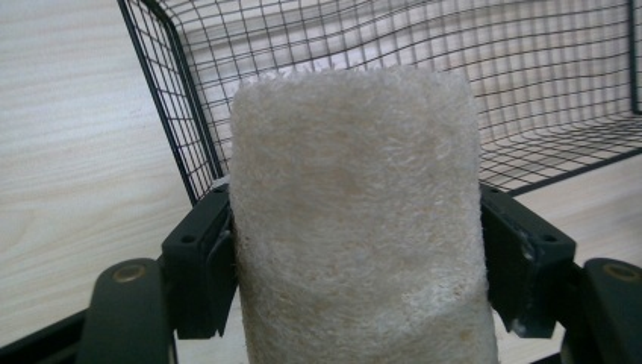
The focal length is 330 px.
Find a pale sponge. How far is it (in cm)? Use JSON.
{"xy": [355, 187], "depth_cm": 6.5}
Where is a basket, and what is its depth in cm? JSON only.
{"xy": [542, 53], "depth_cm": 26.6}
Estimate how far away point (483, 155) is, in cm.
27.0
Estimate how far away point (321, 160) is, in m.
0.065
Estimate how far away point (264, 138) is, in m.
0.068
